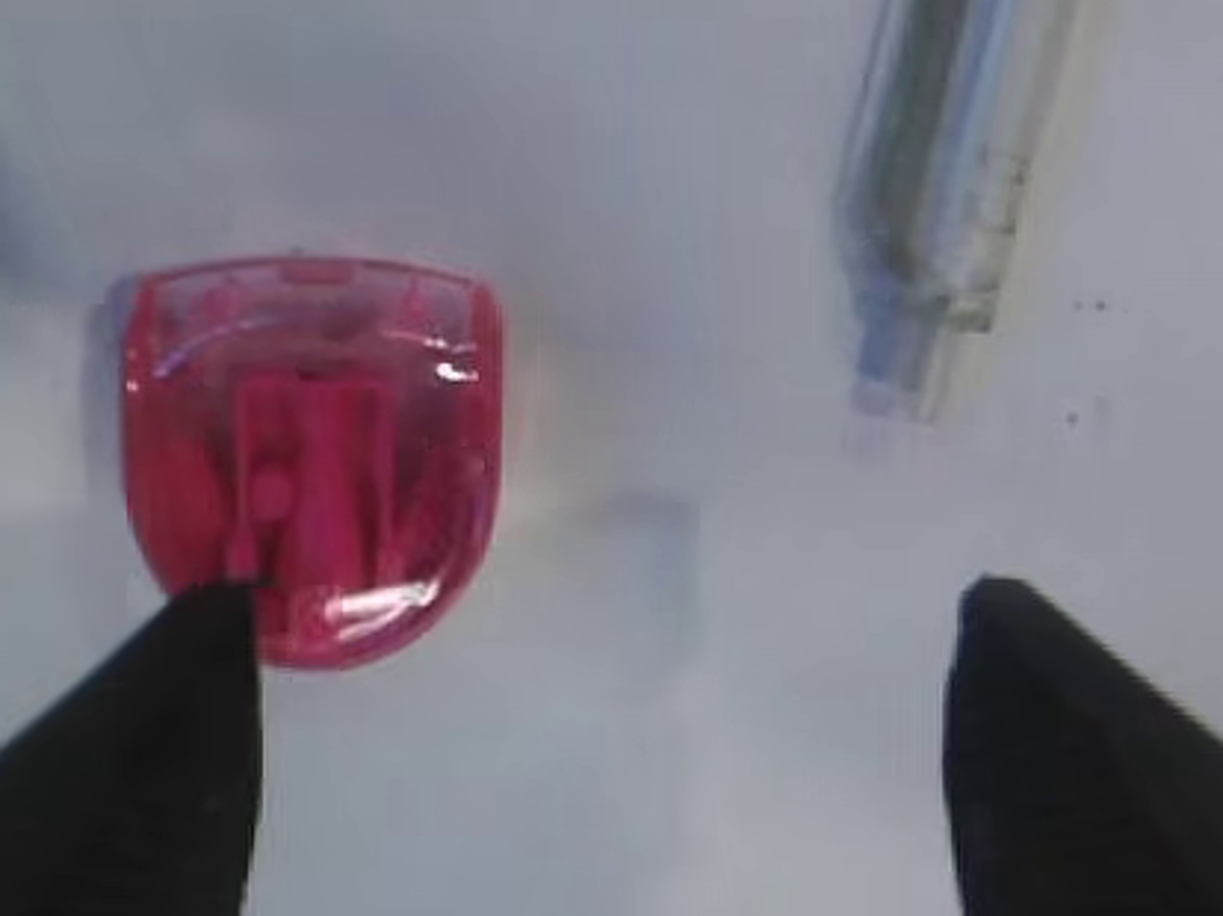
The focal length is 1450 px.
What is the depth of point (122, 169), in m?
0.15
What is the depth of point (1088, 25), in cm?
15.0
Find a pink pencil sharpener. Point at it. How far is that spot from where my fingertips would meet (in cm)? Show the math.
Where the fingertips would meet: pixel (607, 688), depth ~ 12.0 cm
Pink pencil sharpener: pixel (308, 453), depth ~ 14.1 cm
Ahead = object depth - fingertip depth = 14.1 - 12.0 = 2.1 cm
Right of the fingertips ~ -2.9 cm
Down from the fingertips ~ -1.7 cm
Total distance = sqrt(ahead**2 + right**2 + down**2) = sqrt(2.1**2 + (-2.9)**2 + (-1.7)**2) = 4.0 cm
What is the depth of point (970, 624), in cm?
11.4
